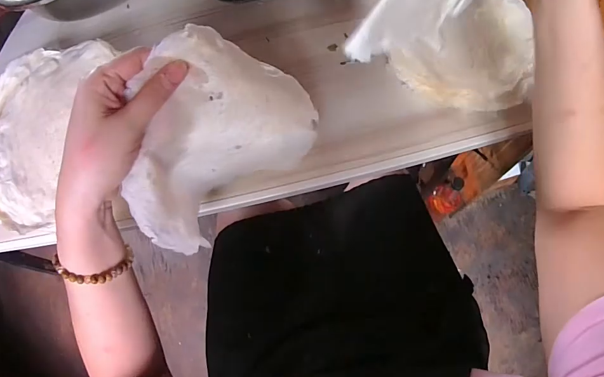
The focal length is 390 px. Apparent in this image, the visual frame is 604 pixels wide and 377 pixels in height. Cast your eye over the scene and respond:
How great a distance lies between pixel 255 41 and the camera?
46.3cm

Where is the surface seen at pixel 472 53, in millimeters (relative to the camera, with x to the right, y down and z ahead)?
(204, -161, 417)

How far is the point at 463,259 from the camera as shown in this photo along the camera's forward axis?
1.066m

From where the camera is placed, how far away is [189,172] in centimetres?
30.9

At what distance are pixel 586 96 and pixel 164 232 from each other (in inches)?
13.12

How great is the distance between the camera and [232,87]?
275mm

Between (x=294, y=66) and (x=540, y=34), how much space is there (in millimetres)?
283

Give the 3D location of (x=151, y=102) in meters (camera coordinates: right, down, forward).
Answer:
(-0.101, -0.052, 0.241)

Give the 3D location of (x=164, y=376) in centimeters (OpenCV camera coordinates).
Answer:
(-14.5, 19.3, 34.6)

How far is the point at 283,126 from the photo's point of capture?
33.7 centimetres

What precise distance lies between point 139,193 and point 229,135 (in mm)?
86

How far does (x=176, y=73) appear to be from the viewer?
0.246 metres

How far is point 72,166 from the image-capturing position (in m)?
0.224

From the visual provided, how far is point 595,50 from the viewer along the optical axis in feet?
0.686

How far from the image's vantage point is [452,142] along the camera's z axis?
0.397 meters
